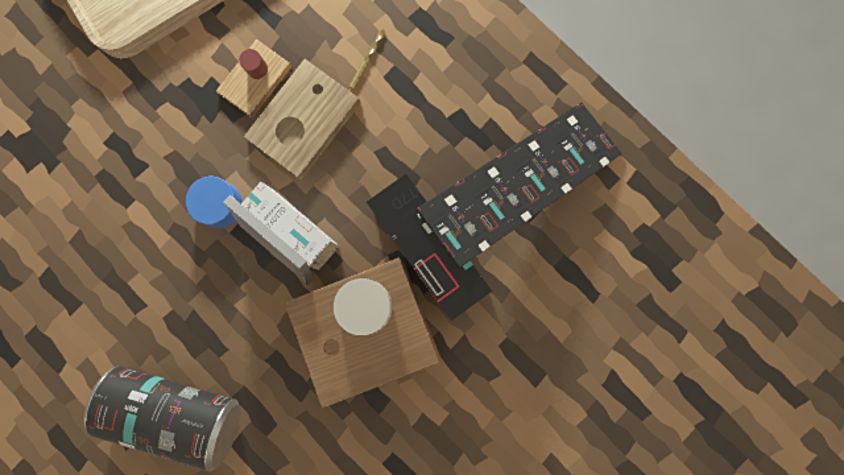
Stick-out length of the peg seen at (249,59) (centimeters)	2.5
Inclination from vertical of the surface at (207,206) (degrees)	90
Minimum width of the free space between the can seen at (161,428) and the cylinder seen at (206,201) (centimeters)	14.9
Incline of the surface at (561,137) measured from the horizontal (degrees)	17
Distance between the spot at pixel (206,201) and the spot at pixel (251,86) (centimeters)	12.6
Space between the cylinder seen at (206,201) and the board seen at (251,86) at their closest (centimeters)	7.1
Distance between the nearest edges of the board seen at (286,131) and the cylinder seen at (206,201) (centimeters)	4.5
